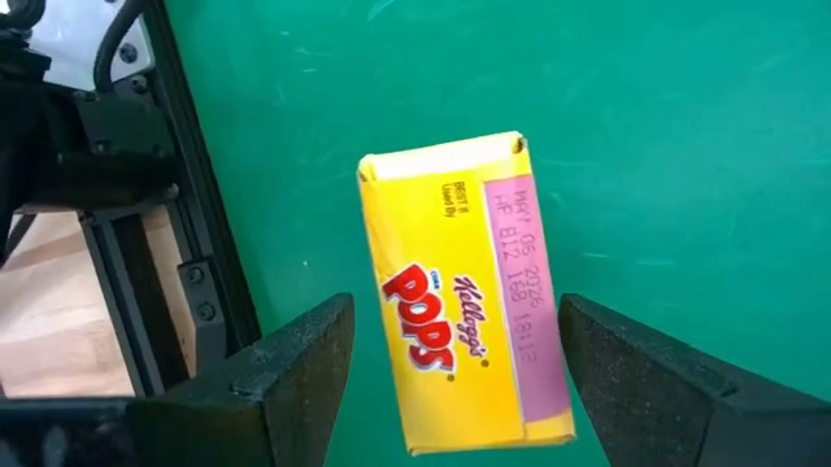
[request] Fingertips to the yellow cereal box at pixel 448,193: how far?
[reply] approx 0.032 metres
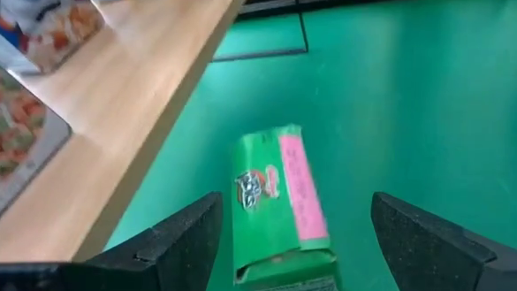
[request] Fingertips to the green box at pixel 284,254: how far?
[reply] approx 0.020 metres
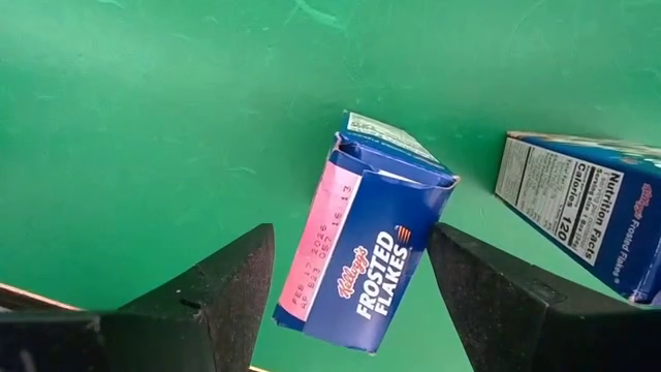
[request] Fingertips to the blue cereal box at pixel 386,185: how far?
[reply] approx 0.022 metres
